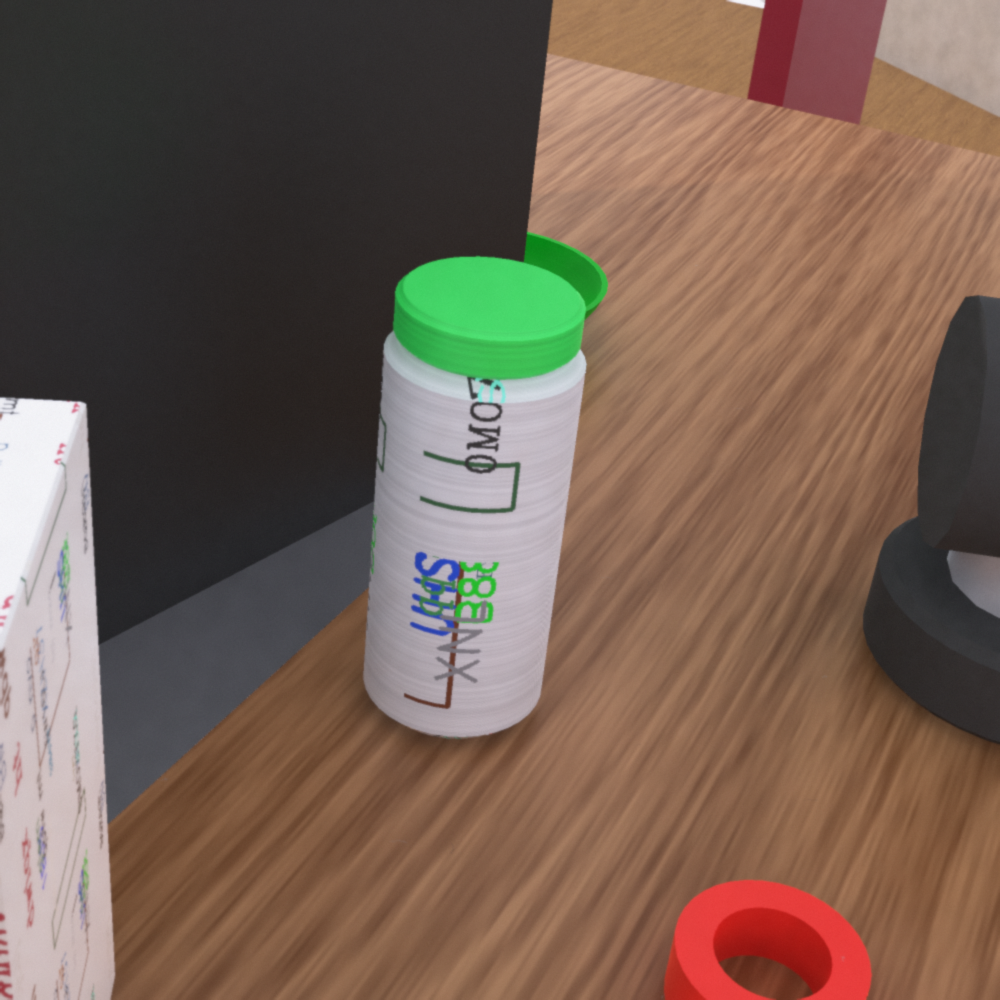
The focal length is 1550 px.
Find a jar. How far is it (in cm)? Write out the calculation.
Pixel: (471, 492)
Opposite edges: (461, 738), (491, 258)
Apparent span = sqrt((491 - 461)**2 + (738 - 258)**2) = 481 px
Real span ~ 15.2 cm
Depth = focal length * real span / apparent span = 1550 * 15.2 / 481 = 49.0 cm
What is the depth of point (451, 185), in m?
0.579
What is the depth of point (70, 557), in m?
0.310
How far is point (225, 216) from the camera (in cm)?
49.3
